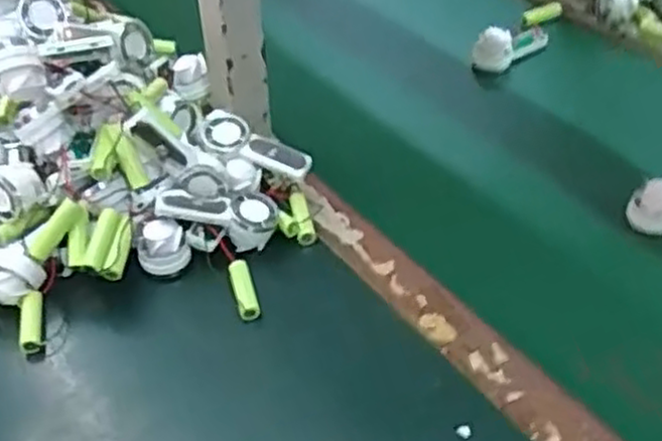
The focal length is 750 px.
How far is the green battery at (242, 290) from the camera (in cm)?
57.0
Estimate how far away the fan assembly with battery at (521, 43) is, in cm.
81.0
